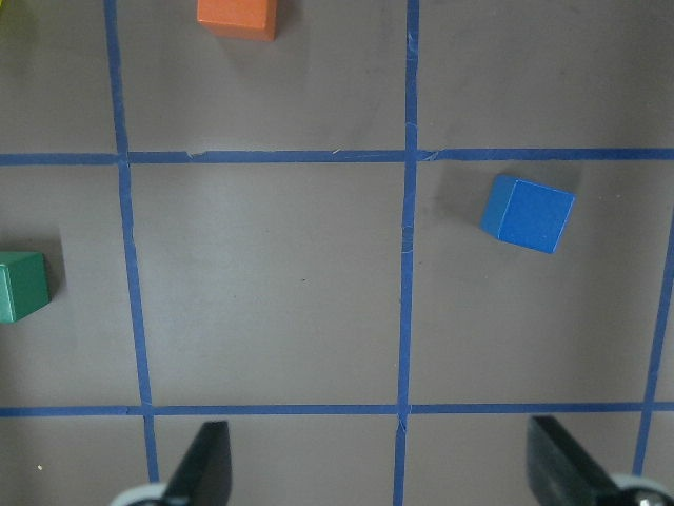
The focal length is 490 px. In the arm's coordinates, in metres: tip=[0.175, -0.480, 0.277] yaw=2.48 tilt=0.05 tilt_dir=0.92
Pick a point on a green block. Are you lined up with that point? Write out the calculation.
Green block: at (24, 292)
Going straight down, the gripper lands at: (352, 267)
Error right in the picture ≈ -0.276 m
Error up in the picture ≈ -0.008 m
Picture right, in the arm's axes = (cos(yaw), sin(yaw)) = (cos(2.48), sin(2.48)) = (-0.789, 0.614)
Picture up, in the arm's axes = (-sin(yaw), cos(yaw)) = (-0.614, -0.789)
Move = error right * picture right + error up * picture up = -0.276 * (-0.789, 0.614) + (-0.008) * (-0.614, -0.789) = (0.223, -0.163) m
Target = tip + move = (0.175, -0.480) + (0.223, -0.163) = (0.398, -0.643) m
Distance to move = sqrt(0.223^2 + (-0.163)^2) = 0.276 m
Lined up (within 0.02 m)? 0.276 >= 0.02, so no
